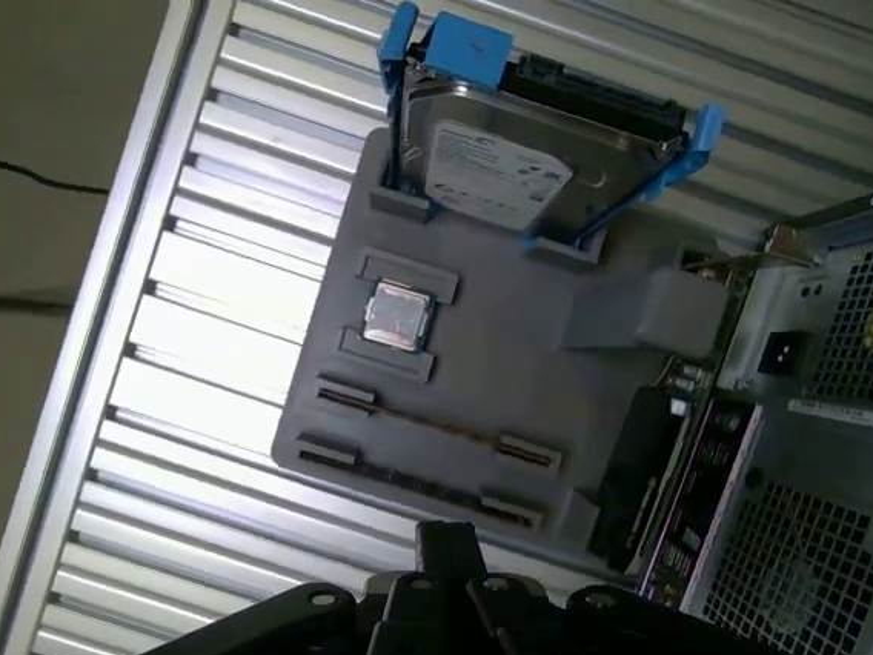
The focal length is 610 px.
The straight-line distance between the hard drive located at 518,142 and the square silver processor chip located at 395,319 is 134 mm.
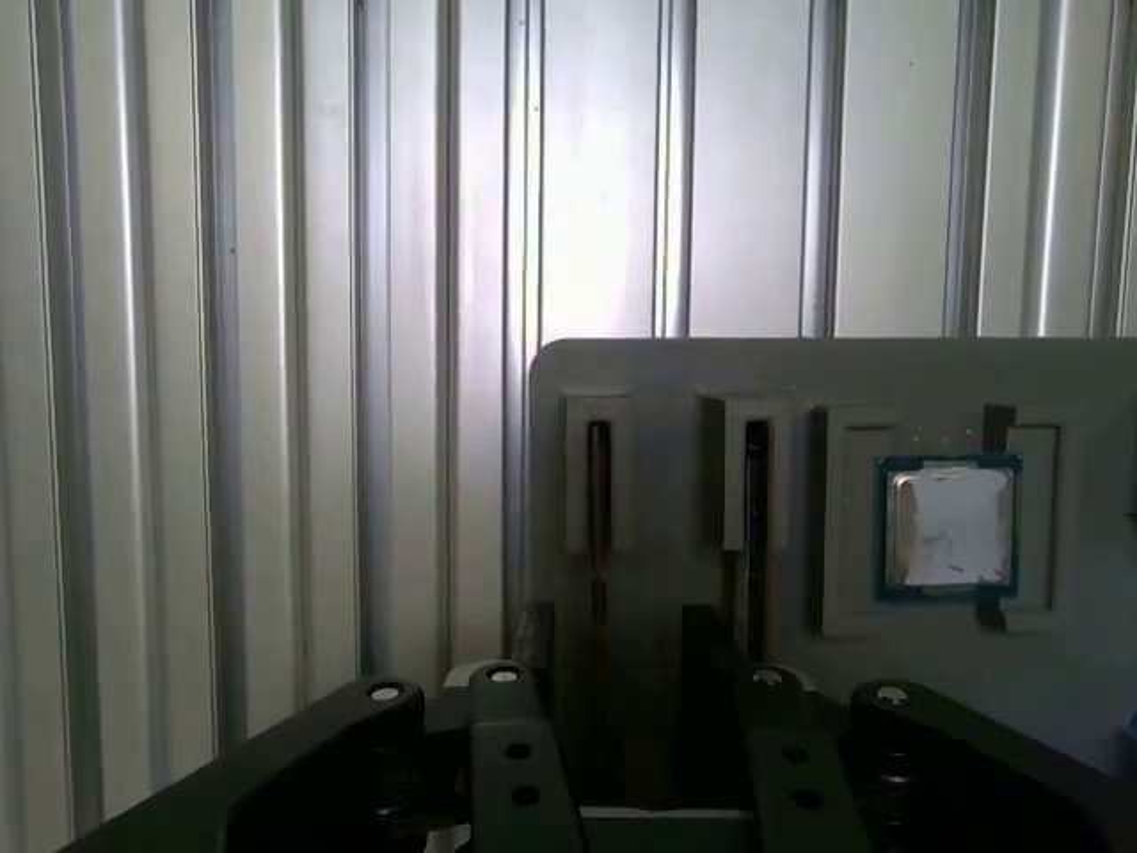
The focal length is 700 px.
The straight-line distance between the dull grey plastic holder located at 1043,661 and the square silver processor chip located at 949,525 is 54 mm.
